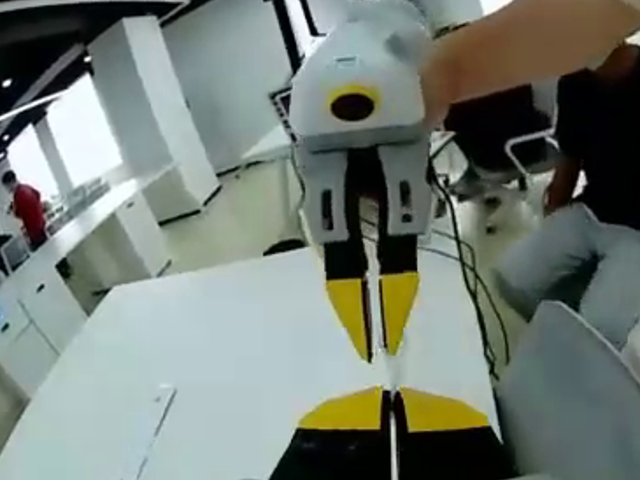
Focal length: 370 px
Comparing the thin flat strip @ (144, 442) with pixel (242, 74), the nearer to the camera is the thin flat strip @ (144, 442).
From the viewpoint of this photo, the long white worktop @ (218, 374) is 0.67 m away.
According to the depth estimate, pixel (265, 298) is 0.83 m from the camera.
